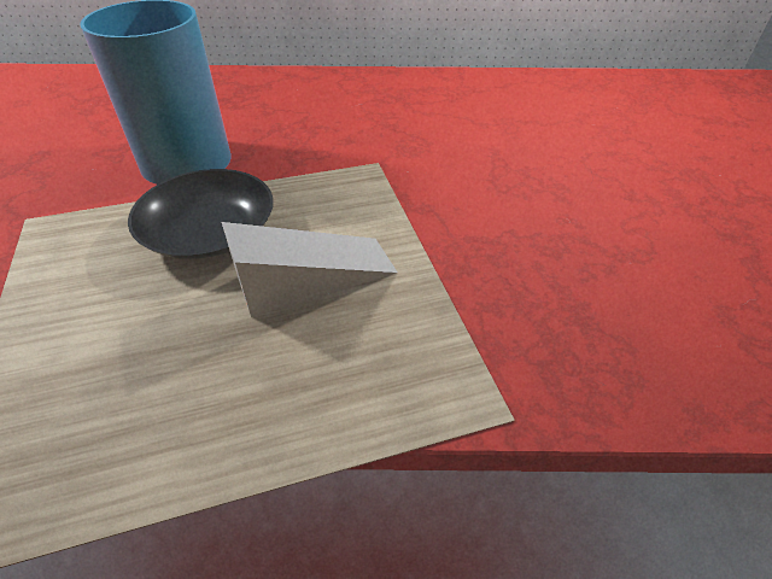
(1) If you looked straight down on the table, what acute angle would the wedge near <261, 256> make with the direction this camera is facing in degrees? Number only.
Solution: 66
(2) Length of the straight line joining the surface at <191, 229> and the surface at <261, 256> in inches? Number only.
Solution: 5.3
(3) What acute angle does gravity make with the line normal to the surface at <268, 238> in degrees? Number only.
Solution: 25
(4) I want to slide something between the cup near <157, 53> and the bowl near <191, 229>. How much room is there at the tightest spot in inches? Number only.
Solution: 0.9
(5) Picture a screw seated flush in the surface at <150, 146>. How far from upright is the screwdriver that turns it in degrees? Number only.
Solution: 90
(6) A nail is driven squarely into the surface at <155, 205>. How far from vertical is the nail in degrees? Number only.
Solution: 48
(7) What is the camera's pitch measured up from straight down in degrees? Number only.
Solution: 44
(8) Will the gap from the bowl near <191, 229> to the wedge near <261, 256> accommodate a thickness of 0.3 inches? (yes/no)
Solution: yes
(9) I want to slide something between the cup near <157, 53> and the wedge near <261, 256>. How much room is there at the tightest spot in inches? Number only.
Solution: 6.4
